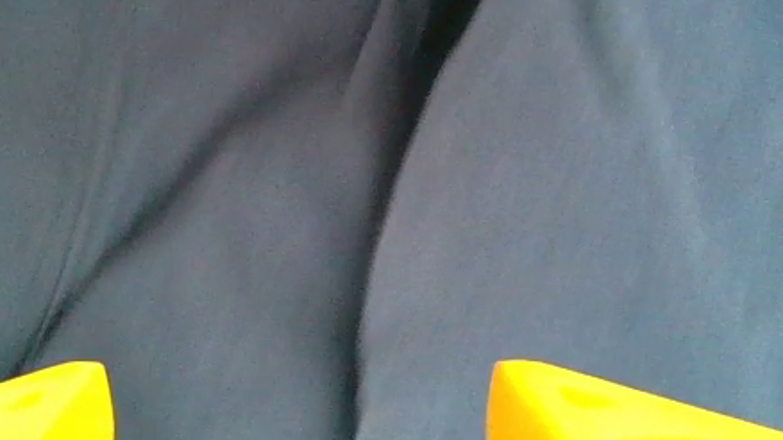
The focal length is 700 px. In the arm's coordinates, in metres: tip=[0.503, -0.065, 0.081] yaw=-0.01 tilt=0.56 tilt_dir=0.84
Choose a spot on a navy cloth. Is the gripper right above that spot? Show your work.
Navy cloth: pixel (238, 194)
Where the gripper would land: (194, 296)
Gap right in the picture: about 0.010 m
Gap up in the picture: about 0.020 m
Picture right, in the arm's axes = (cos(yaw), sin(yaw)) = (cos(-0.01), sin(-0.01)) = (1.000, -0.010)
Picture up, in the arm's axes = (-sin(yaw), cos(yaw)) = (0.010, 1.000)
Move = gap right * picture right + gap up * picture up = 0.010 * (1.000, -0.010) + 0.020 * (0.010, 1.000) = (0.010, 0.020) m
New position = tip + move = (0.503, -0.065) + (0.010, 0.020) = (0.513, -0.045) m
Distance to move = sqrt(0.010^2 + 0.020^2) = 0.022 m
Lined up (within 0.02 m)? 0.022 >= 0.02, so no
